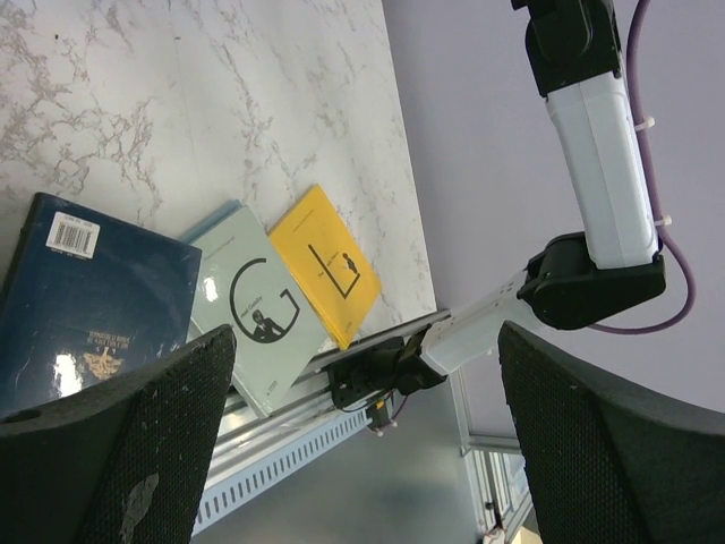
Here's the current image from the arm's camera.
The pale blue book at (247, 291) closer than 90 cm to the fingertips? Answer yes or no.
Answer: Yes.
